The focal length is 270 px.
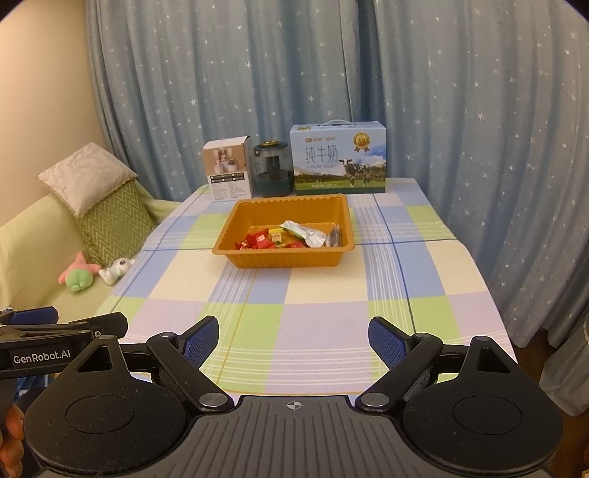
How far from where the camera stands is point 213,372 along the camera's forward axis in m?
0.376

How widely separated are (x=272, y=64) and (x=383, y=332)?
106.3 cm

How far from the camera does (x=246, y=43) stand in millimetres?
832

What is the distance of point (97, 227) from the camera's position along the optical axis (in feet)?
3.653

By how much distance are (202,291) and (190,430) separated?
1.659 ft

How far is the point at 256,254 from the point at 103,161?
4.083 ft

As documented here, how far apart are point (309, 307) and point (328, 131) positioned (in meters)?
0.504

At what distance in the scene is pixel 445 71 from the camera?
648 millimetres

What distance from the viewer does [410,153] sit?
2.891ft

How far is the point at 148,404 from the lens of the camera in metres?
0.050

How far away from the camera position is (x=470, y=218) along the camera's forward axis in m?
0.896

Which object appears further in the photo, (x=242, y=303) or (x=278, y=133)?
(x=278, y=133)

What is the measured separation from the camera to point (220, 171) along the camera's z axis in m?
0.806

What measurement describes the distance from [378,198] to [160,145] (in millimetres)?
1196

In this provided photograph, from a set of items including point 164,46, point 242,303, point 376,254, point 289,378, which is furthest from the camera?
point 164,46

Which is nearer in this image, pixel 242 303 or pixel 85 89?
pixel 242 303

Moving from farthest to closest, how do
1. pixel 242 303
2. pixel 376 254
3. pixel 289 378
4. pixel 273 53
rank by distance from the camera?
pixel 273 53, pixel 376 254, pixel 242 303, pixel 289 378

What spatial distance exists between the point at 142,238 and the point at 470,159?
1534 mm

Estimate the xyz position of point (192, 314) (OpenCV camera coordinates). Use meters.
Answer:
(-0.186, 0.111, 0.477)

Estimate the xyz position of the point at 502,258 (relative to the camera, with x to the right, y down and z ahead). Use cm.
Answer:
(94.6, 1.9, 98.6)

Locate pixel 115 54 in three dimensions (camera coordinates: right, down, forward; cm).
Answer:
(-101.5, -113.6, 100.1)

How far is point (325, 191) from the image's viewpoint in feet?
2.684
